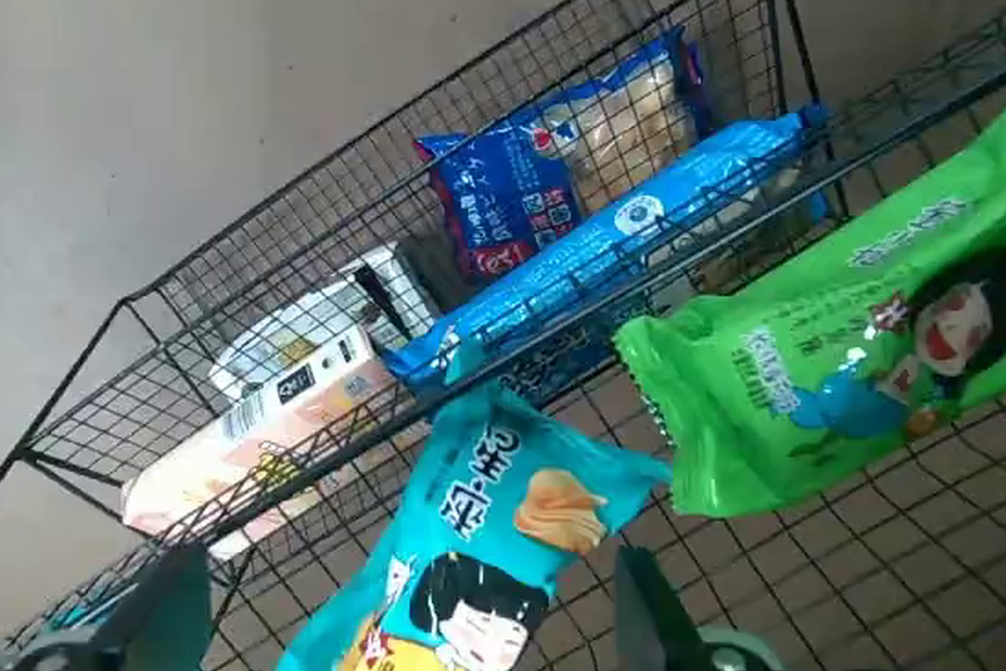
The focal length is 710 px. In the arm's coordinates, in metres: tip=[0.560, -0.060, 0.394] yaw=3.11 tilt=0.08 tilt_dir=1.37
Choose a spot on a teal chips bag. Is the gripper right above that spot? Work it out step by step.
Teal chips bag: at (454, 569)
Spot straight below the gripper: (417, 554)
Gap right in the image ≈ 0.008 m
Gap up in the image ≈ -0.002 m
Image right, in the arm's axes = (cos(yaw), sin(yaw)) = (cos(3.11), sin(3.11)) = (-1.000, 0.032)
Image up, in the arm's axes = (-sin(yaw), cos(yaw)) = (-0.032, -1.000)
Move = gap right × image right + gap up × image up = 0.008 × (-1.000, 0.032) + (-0.002) × (-0.032, -1.000) = (-0.008, 0.002) m
New position = tip + move = (0.560, -0.060) + (-0.008, 0.002) = (0.552, -0.058) m
Length of the move = √((-0.008)² + 0.002²) = 0.008 m
Lined up (within 0.02 m)? 0.008 < 0.02, so yes
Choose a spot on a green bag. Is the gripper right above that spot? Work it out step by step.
Green bag: at (855, 342)
Spot straight below the gripper: (417, 554)
Gap right in the image ≈ 0.089 m
Gap up in the image ≈ 0.049 m
Image right, in the arm's axes = (cos(yaw), sin(yaw)) = (cos(3.11), sin(3.11)) = (-1.000, 0.032)
Image up, in the arm's axes = (-sin(yaw), cos(yaw)) = (-0.032, -1.000)
Move = gap right × image right + gap up × image up = 0.089 × (-1.000, 0.032) + 0.049 × (-0.032, -1.000) = (-0.091, -0.046) m
New position = tip + move = (0.560, -0.060) + (-0.091, -0.046) = (0.469, -0.106) m
Length of the move = √((-0.091)² + (-0.046)²) = 0.102 m
Lined up (within 0.02 m)? 0.102 ≥ 0.02, so no
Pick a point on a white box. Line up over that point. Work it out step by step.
White box: at (297, 370)
Spot straight below the gripper: (417, 554)
Gap right in the image ≈ -0.074 m
Gap up in the image ≈ -0.015 m (measured in the arm's xy plane; from this camera angle, the point appears above the landing spot)
Image right, in the arm's axes = (cos(yaw), sin(yaw)) = (cos(3.11), sin(3.11)) = (-1.000, 0.032)
Image up, in the arm's axes = (-sin(yaw), cos(yaw)) = (-0.032, -1.000)
Move = gap right × image right + gap up × image up = -0.074 × (-1.000, 0.032) + (-0.015) × (-0.032, -1.000) = (0.074, 0.013) m
New position = tip + move = (0.560, -0.060) + (0.074, 0.013) = (0.634, -0.047) m
Length of the move = √(0.074² + 0.013²) = 0.075 m
Lined up before moving (within 0.02 m)? 0.075 ≥ 0.02, so no
